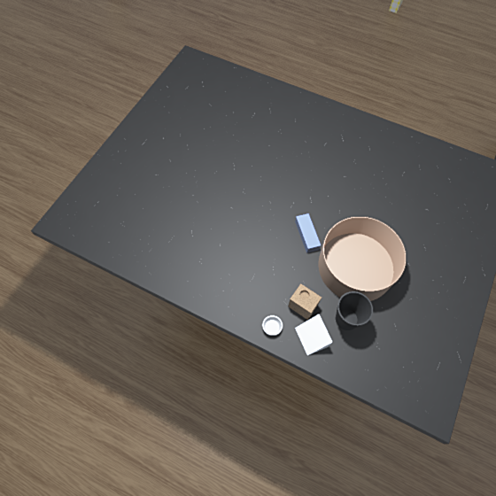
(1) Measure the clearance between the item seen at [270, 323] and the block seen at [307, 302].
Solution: About 4.6 centimeters.
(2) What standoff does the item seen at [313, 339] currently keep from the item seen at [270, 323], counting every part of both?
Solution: About 3.8 centimeters.
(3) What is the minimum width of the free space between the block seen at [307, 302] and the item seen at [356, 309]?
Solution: About 4.5 centimeters.
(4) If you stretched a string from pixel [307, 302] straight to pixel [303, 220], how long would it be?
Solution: About 25.8 centimeters.
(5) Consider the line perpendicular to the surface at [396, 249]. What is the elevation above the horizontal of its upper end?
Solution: About 1 degree.
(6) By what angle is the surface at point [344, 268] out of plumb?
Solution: About 90 degrees.
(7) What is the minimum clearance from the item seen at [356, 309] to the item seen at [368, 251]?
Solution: About 0.8 centimeters.
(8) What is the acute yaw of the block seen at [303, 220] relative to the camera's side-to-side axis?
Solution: About 75 degrees.
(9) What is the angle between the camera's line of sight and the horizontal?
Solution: About 64 degrees.
